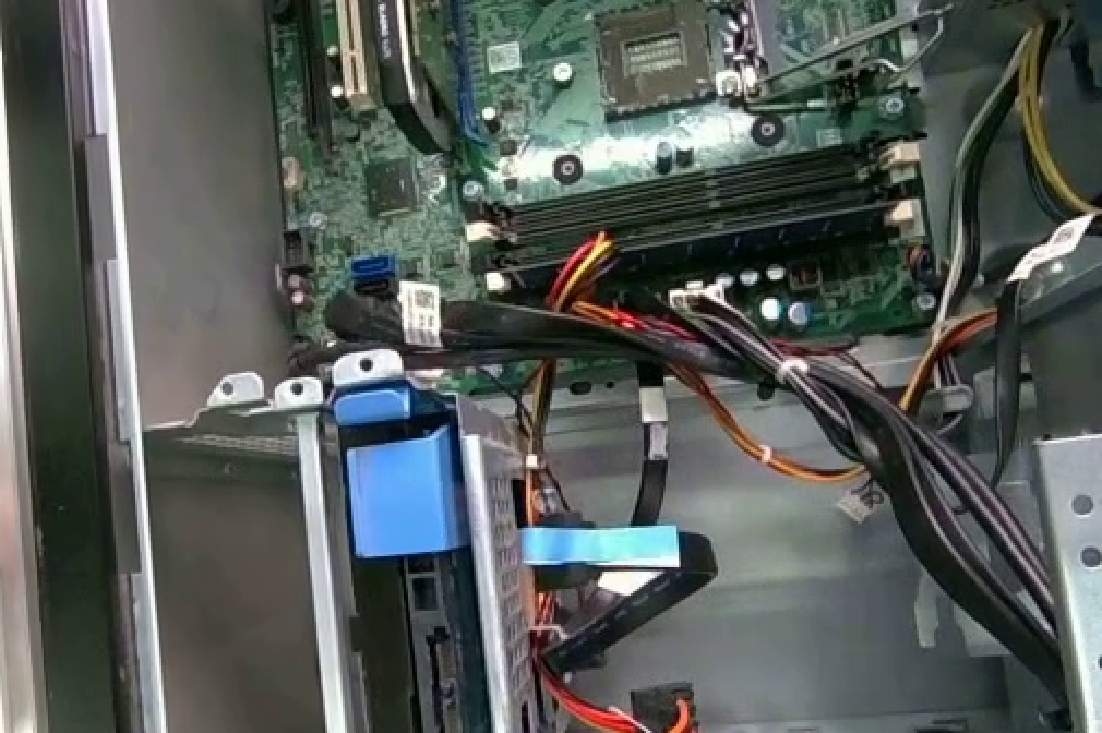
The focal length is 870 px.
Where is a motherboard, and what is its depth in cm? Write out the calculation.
Location: (502, 92)
Endpoints: (281, 133), (922, 130)
Apparent size = sqrt((922 - 281)^2 + (133 - 130)^2) = 641 px
True size ≈ 24.8 cm
Distance = focal length * true size / apparent size = 870 * 24.8 / 641 = 33.7 cm
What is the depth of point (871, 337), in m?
0.312
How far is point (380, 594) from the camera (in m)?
0.205
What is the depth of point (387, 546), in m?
0.200
